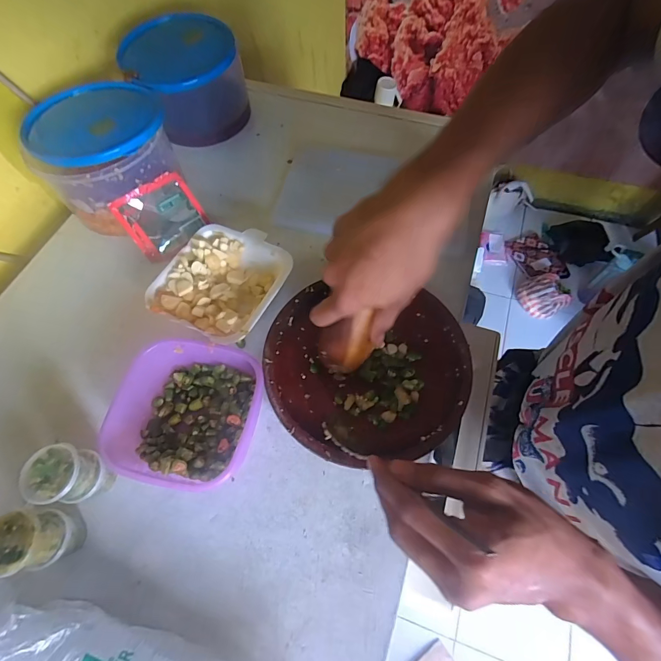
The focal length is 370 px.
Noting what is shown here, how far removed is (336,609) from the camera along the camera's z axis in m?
0.29

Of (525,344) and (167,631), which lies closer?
(167,631)

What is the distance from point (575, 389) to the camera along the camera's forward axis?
0.31 metres

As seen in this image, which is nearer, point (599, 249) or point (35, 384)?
point (35, 384)

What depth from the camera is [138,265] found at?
0.45m

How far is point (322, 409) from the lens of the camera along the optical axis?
0.34m

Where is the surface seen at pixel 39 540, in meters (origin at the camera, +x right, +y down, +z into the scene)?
(-0.208, 0.150, 0.262)

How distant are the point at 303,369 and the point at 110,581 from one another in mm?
234

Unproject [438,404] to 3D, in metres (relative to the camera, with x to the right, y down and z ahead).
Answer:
(0.099, 0.067, 0.334)

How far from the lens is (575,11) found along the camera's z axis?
26.2 cm

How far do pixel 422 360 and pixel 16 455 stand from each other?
400 millimetres

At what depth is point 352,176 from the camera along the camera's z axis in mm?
482

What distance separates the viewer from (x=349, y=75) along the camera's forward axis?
4.646 ft

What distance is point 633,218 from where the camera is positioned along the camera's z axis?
1.56 meters

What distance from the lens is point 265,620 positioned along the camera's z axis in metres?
0.29

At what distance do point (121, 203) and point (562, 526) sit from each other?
49.4 cm

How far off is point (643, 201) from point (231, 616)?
6.475ft

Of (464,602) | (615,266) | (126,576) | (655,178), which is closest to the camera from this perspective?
(464,602)

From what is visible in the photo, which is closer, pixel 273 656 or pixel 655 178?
pixel 273 656

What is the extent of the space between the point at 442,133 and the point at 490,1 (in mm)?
1312

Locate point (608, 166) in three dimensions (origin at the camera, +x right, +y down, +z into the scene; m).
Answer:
(1.112, -0.657, 1.464)

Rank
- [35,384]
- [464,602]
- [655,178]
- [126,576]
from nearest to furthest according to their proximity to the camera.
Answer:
[464,602]
[126,576]
[35,384]
[655,178]

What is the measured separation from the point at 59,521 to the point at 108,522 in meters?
0.04
